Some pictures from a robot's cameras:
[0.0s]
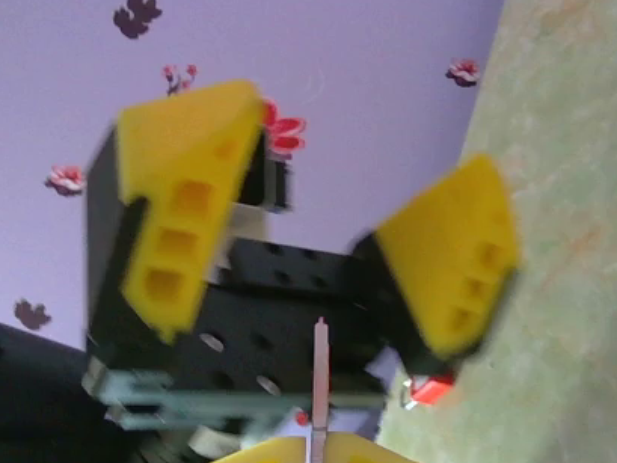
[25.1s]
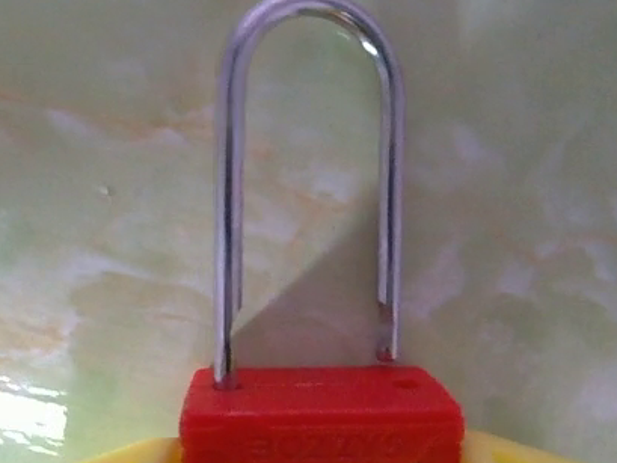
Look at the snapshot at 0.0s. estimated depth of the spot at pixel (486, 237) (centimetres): 18.1
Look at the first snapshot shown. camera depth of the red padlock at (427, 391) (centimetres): 52.7
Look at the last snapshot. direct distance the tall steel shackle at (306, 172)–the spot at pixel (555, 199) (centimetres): 4.3
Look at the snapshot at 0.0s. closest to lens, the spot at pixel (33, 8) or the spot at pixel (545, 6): spot at pixel (545, 6)
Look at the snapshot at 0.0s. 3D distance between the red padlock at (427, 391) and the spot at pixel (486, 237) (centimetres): 37.7
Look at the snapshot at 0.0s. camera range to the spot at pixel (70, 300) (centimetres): 68.0
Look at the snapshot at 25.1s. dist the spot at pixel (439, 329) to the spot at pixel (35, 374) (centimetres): 6.6
